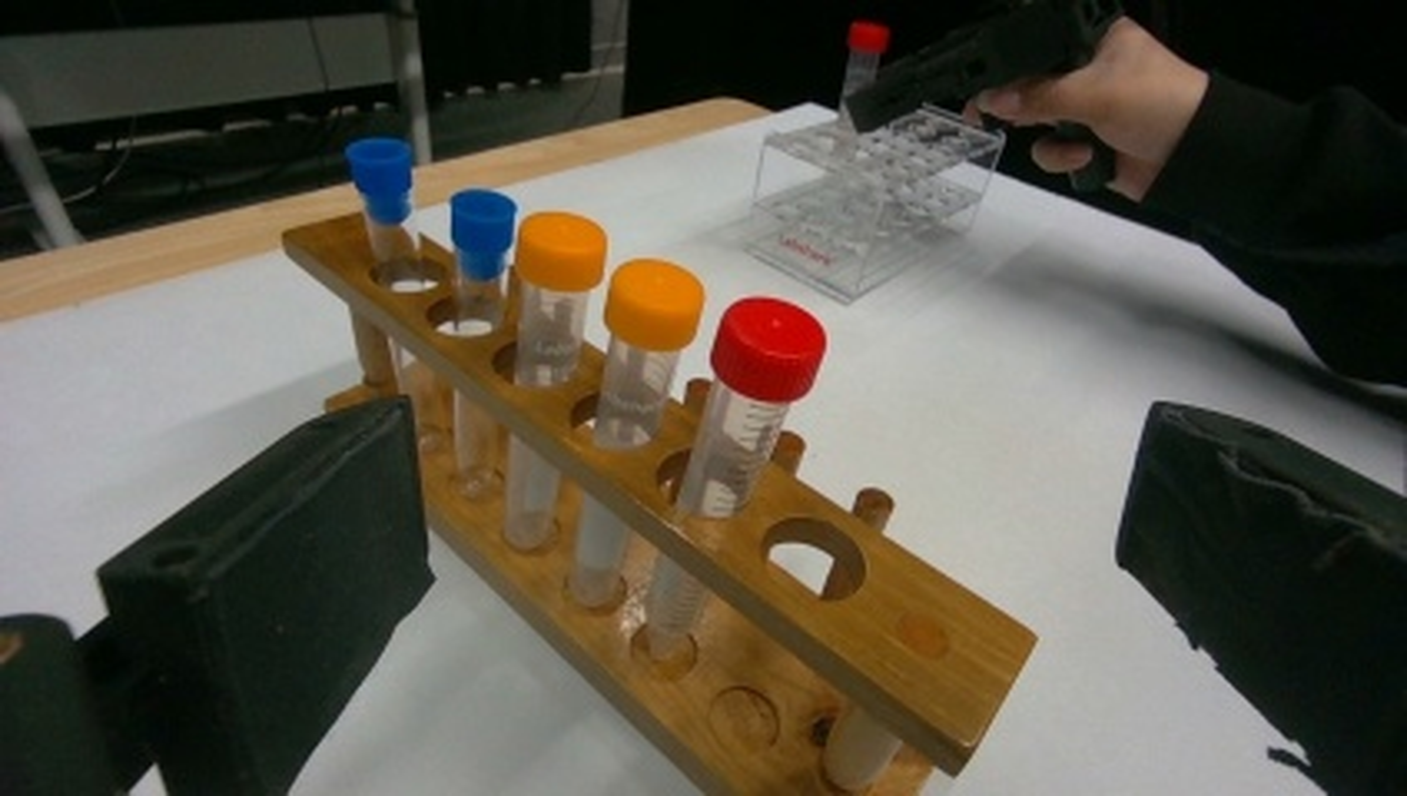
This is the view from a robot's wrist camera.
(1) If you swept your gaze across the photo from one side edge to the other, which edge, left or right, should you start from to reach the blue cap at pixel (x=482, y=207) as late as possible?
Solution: right
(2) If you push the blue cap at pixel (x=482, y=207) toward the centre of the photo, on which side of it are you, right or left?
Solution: left
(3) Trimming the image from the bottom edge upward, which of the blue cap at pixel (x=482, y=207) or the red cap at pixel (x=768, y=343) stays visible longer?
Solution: the blue cap
